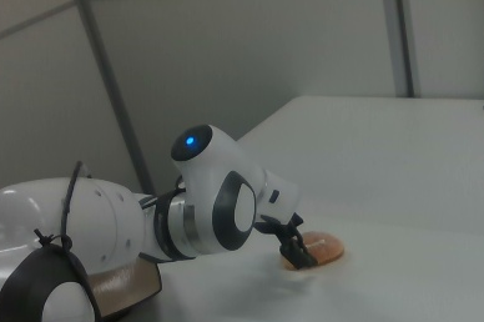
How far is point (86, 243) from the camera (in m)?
0.80
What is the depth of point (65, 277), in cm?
70.8
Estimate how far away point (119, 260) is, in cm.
85.5
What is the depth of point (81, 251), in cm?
79.9
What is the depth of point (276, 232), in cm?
123.3
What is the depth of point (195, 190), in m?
1.05
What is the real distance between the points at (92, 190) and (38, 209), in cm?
8.1
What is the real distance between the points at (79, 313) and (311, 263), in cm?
62.6
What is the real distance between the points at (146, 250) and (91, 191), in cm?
26.2
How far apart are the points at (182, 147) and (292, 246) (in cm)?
25.7
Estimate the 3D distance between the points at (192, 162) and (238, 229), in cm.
11.1
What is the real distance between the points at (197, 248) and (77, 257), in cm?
28.2
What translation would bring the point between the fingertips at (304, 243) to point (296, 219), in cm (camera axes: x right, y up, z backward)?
-1.6, 4.5, -0.8
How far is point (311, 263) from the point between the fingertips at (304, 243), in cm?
5.8
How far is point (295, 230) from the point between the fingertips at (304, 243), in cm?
8.7
